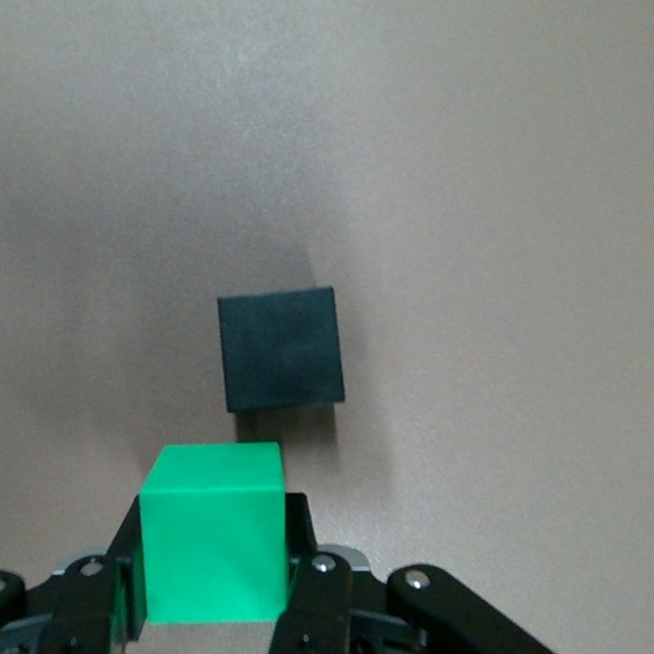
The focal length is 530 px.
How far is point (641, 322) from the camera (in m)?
0.179
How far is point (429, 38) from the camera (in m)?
0.192
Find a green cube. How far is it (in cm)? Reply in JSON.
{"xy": [214, 536], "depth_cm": 12.6}
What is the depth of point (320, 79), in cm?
19.3
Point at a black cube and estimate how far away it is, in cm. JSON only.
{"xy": [279, 349], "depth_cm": 15.0}
